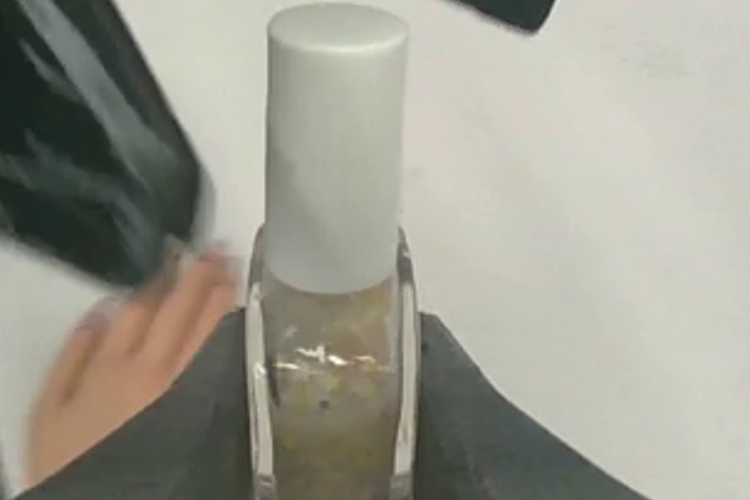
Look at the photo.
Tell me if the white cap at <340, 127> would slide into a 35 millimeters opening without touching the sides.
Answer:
Yes
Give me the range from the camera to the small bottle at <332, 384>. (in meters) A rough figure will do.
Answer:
0.11
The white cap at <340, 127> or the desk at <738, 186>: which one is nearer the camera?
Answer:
white cap
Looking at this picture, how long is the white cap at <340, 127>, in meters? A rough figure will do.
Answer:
0.03
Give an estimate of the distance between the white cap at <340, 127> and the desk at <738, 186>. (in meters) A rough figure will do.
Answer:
0.56
